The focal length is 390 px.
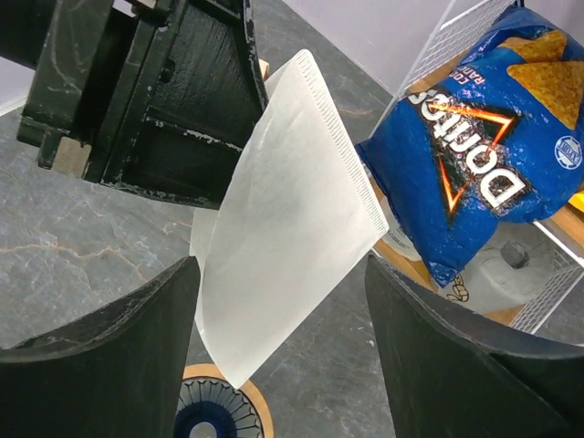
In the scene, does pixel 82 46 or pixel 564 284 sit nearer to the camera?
pixel 82 46

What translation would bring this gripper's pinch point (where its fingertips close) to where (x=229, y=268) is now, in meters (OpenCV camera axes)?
(-0.021, 0.002, 0.008)

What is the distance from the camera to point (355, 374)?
50.4 centimetres

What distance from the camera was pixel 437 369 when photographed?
0.262 ft

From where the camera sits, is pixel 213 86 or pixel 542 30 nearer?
pixel 213 86

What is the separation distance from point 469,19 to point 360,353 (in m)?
0.398

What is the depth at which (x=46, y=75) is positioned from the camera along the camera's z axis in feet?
0.286

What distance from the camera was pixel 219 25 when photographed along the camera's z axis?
0.120 metres

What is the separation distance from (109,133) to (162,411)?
3.02 inches

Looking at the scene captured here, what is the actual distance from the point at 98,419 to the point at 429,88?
380 mm

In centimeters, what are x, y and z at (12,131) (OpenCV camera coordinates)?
(-41.1, -12.8, 56.7)

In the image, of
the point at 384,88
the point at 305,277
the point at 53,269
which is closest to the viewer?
the point at 305,277

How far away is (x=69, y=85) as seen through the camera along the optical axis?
9.0 centimetres

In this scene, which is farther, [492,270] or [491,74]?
[492,270]

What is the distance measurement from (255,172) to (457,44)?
1.080 feet

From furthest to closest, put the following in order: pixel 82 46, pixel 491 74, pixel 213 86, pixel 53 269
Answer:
pixel 53 269 → pixel 491 74 → pixel 213 86 → pixel 82 46

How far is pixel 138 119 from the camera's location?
110 mm

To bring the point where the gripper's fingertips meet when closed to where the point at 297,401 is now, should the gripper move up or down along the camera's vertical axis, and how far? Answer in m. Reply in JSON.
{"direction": "down", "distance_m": 0.207}

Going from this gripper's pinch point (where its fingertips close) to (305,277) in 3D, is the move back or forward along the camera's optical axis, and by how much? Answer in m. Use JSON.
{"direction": "forward", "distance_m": 0.039}

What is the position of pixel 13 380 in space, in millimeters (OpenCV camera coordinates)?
(-34, 20, 48)

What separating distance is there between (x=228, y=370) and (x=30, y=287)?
426 millimetres

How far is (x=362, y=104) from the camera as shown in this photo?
2.277ft

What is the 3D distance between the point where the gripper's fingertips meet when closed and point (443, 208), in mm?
251

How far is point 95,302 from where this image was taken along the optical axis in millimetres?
490

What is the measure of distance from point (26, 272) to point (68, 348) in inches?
20.46

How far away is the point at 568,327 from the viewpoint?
579 mm

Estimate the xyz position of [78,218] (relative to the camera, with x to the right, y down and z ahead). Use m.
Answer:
(-0.291, -0.001, 0.530)
